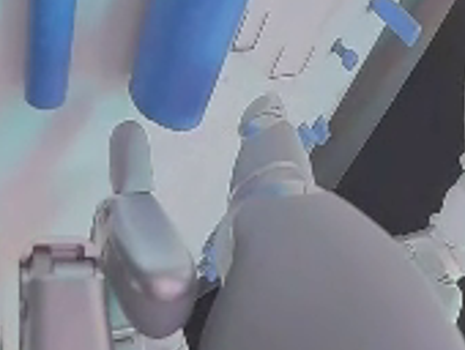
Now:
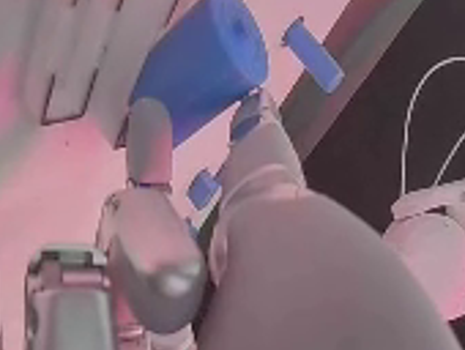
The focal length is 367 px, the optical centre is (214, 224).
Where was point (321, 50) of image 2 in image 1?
[400, 10]
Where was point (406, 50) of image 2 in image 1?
[460, 20]
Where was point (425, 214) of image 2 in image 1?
out of view
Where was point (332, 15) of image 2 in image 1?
out of view
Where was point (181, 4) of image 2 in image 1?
out of view
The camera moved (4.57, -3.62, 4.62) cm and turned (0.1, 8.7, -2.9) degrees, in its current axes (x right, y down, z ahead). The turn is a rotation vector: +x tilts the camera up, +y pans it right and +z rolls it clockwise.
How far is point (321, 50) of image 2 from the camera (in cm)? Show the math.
In image 1: (400, 10)
Lens distortion: too large to triangulate
Depth ≈ 21.7 cm
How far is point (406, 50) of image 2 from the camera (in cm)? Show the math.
In image 1: (460, 20)
Lens distortion: too large to triangulate
Depth ≈ 61.9 cm
